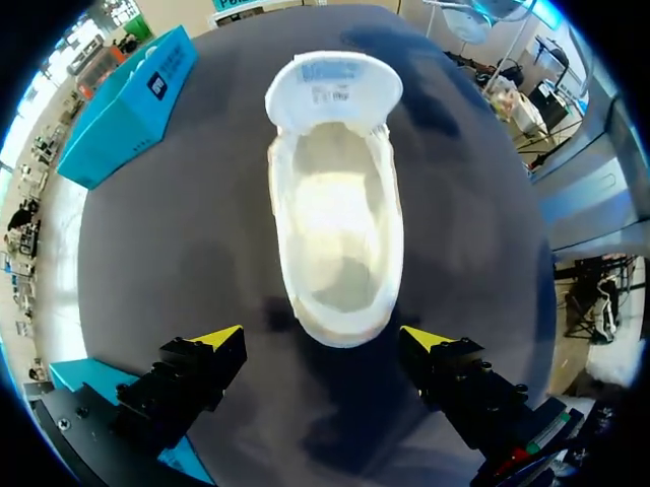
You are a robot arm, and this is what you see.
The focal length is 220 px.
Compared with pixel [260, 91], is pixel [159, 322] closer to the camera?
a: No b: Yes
b: Yes
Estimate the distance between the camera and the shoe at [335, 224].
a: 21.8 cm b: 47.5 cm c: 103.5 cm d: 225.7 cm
a: 21.8 cm
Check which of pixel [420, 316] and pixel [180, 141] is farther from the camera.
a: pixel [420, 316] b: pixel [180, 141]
b: pixel [180, 141]
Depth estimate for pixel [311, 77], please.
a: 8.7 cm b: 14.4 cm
a: 8.7 cm
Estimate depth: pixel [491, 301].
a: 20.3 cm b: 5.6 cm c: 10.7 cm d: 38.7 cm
a: 20.3 cm
